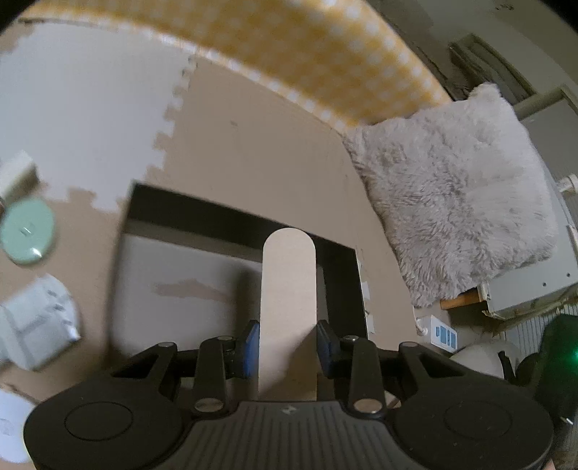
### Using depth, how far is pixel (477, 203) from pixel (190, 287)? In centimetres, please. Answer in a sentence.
The distance of pixel (477, 203) from pixel (190, 287) is about 43.0 cm.

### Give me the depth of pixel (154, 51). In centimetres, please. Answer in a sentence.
The distance from the camera to pixel (154, 51) is 25.7 cm.

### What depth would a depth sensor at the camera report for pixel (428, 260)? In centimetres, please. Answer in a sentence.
Relative to the camera, pixel (428, 260) sits at a depth of 41.6 cm.

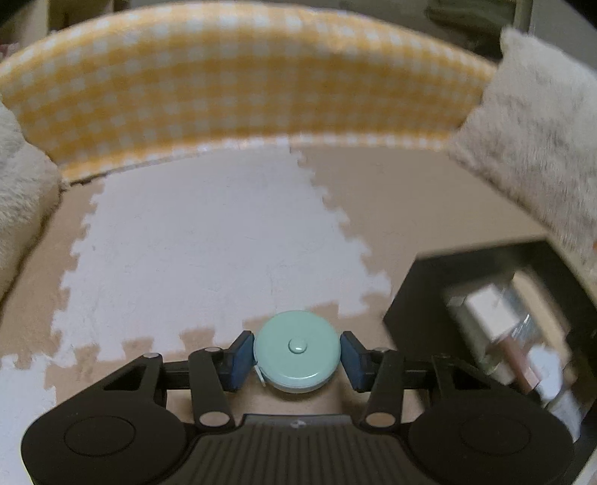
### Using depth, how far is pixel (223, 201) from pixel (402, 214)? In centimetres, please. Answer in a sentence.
The distance of pixel (223, 201) from pixel (402, 214) is about 20.6 cm.

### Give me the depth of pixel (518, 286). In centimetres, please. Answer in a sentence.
The distance from the camera to pixel (518, 286) is 22.4 cm.

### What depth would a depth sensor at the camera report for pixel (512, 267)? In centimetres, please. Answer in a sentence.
Relative to the camera, pixel (512, 267) sits at a depth of 22.5 cm.

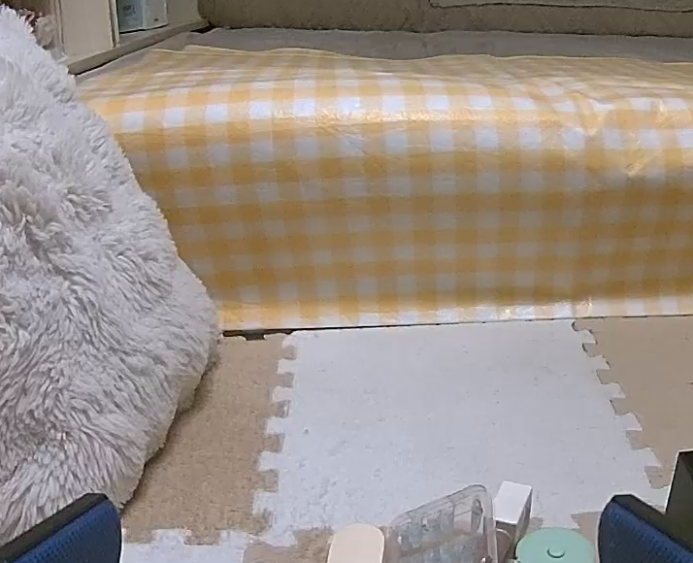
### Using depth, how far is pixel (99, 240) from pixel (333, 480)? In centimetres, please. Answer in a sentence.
The distance of pixel (99, 240) from pixel (333, 480) is about 25.0 cm.

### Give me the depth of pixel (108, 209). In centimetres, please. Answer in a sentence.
The distance from the camera to pixel (108, 209) is 54.1 cm.

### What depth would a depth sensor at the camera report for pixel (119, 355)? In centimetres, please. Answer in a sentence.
Relative to the camera, pixel (119, 355) sits at a depth of 49.6 cm.

